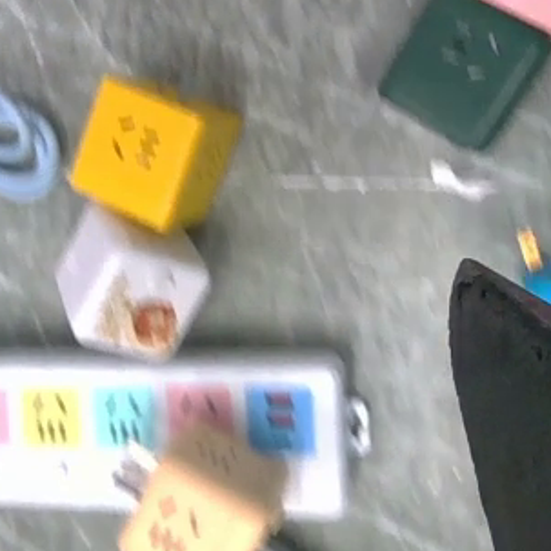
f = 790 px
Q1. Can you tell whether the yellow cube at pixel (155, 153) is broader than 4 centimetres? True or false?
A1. true

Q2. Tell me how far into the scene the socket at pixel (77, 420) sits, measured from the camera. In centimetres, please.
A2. 41.9 centimetres

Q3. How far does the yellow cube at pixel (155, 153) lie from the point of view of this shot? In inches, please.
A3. 14.9 inches

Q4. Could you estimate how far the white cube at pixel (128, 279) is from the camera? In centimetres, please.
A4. 37.5 centimetres

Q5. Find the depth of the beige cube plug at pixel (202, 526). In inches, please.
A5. 13.6 inches

